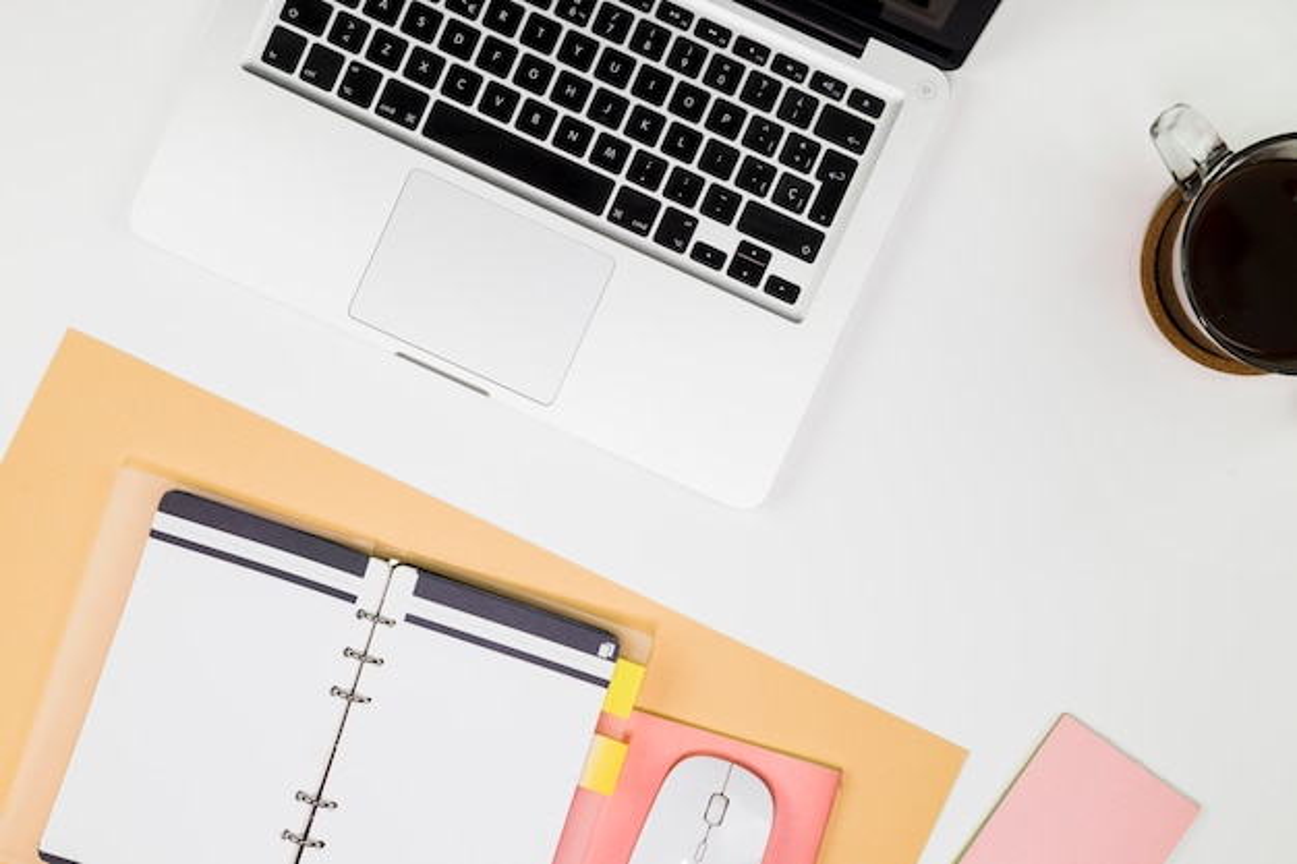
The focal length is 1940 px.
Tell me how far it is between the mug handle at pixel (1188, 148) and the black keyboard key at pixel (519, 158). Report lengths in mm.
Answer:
about 310 millimeters
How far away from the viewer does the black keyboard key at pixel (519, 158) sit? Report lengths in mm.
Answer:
about 892 millimeters
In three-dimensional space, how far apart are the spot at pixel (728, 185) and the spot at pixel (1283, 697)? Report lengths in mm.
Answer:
about 376 millimeters
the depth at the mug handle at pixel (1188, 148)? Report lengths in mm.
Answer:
about 903 millimeters
